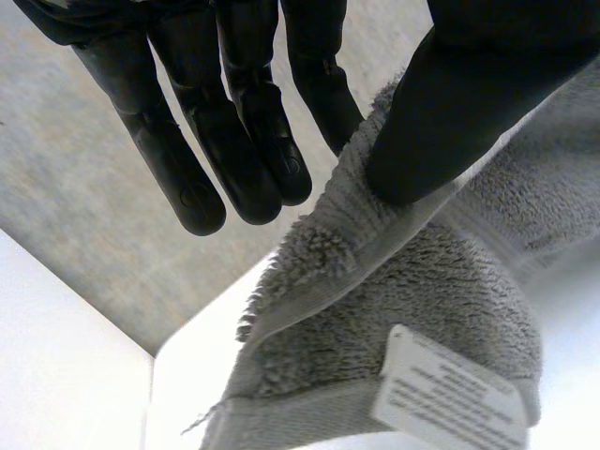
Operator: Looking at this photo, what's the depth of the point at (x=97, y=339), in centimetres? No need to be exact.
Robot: About 62 centimetres
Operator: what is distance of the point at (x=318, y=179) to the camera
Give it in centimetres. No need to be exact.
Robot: About 78 centimetres
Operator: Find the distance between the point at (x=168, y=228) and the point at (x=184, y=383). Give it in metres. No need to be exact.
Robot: About 0.28 metres
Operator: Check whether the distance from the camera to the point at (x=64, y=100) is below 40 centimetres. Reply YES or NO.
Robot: NO
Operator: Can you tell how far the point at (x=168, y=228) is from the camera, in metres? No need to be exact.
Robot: About 0.70 metres
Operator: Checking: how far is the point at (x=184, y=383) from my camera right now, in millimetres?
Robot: About 579 millimetres
